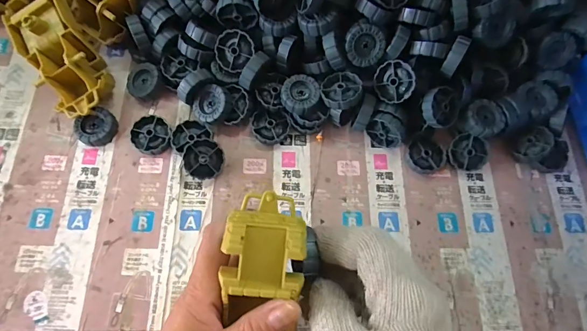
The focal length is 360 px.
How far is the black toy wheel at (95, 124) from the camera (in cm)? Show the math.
Endpoints: (73, 125), (118, 125)
Actual span: about 4.5 cm
Apparent span = 118 - 73 = 45 px
Depth = focal length * actual span / apparent span = 360 * 4.5 / 45 = 36.0 cm
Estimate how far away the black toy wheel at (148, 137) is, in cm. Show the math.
Endpoints: (130, 134), (170, 134)
Actual span: about 4.0 cm
Apparent span = 170 - 130 = 40 px
Depth = focal length * actual span / apparent span = 360 * 4.0 / 40 = 36.0 cm
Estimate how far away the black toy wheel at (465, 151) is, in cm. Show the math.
Endpoints: (446, 151), (488, 151)
Actual span: about 4.3 cm
Apparent span = 488 - 446 = 42 px
Depth = focal length * actual span / apparent span = 360 * 4.3 / 42 = 36.9 cm
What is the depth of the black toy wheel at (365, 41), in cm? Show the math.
Endpoints: (361, 21), (361, 67)
Actual span: about 4.5 cm
Apparent span = 67 - 21 = 46 px
Depth = focal length * actual span / apparent span = 360 * 4.5 / 46 = 35.2 cm
